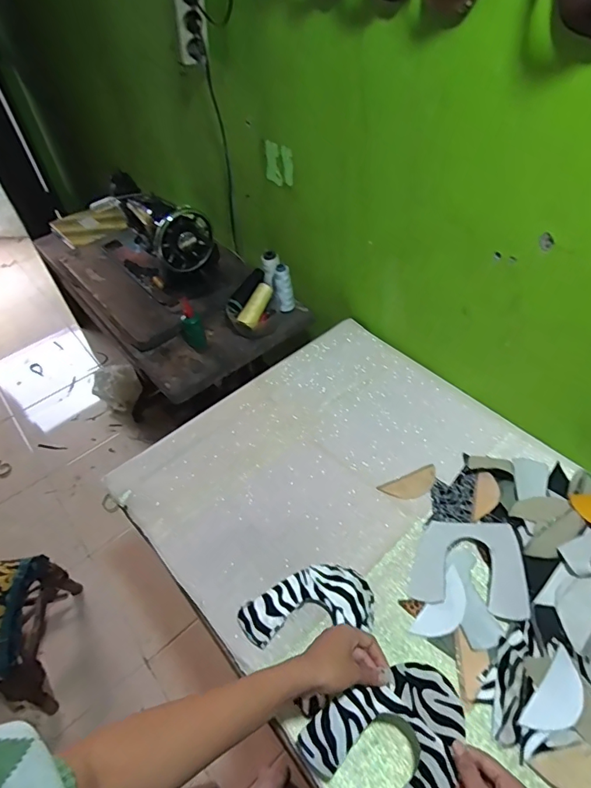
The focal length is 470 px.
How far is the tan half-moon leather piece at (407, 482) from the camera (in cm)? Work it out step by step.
Endpoints: (378, 490), (434, 466)
Real size: about 10.2 cm
Size in the image = sqrt((434 - 378)^2 + (490 - 466)^2) = 61 px
Distance = focal length * real size / size in the image = 470 * 10.2 / 61 = 78.6 cm
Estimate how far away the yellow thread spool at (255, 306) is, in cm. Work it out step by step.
Endpoints: (267, 284), (244, 326)
Real size: about 10.9 cm
Size in the image = sqrt((267 - 244)^2 + (326 - 284)^2) = 48 px
Distance = focal length * real size / size in the image = 470 * 10.9 / 48 = 106.7 cm
